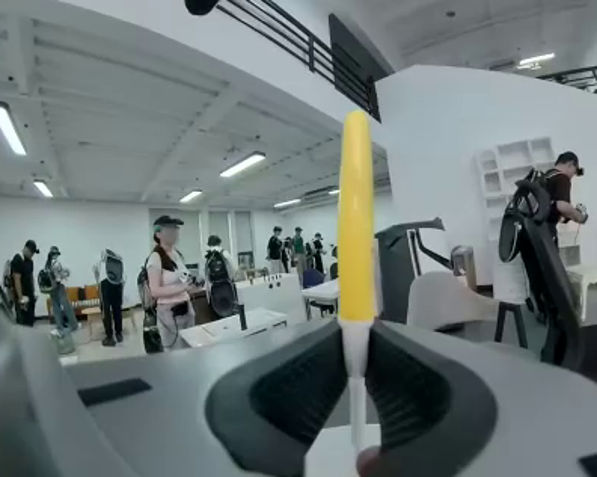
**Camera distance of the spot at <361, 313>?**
8.6 centimeters.

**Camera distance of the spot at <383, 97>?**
305.4 centimeters.

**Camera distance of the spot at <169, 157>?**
351.4 centimeters.

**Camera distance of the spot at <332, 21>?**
308.4 centimeters.

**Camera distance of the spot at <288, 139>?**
335.6 centimeters.

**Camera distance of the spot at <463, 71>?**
212.2 centimeters.

